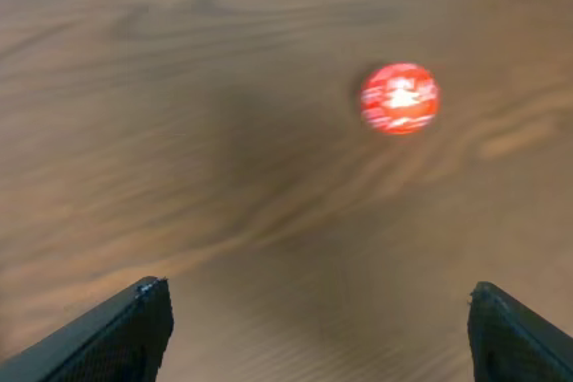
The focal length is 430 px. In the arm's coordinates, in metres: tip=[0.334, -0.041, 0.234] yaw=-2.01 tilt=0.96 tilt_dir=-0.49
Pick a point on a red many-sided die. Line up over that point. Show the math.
Red many-sided die: pixel (399, 98)
Where the gripper would land: (289, 380)
Offset right in the picture ≈ 0.091 m
Offset up in the picture ≈ 0.226 m
Picture right, in the arm's axes = (cos(yaw), sin(yaw)) = (cos(-2.01), sin(-2.01)) = (-0.425, -0.905)
Picture up, in the arm's axes = (-sin(yaw), cos(yaw)) = (0.905, -0.425)
Move = offset right × picture right + offset up × picture up = 0.091 × (-0.425, -0.905) + 0.226 × (0.905, -0.425) = (0.166, -0.178) m
Target = tip + move = (0.334, -0.041) + (0.166, -0.178) = (0.500, -0.219) m
Length of the move = √(0.166² + (-0.178)²) = 0.243 m
Lined up before moving (within 0.02 m)? 0.243 ≥ 0.02, so no
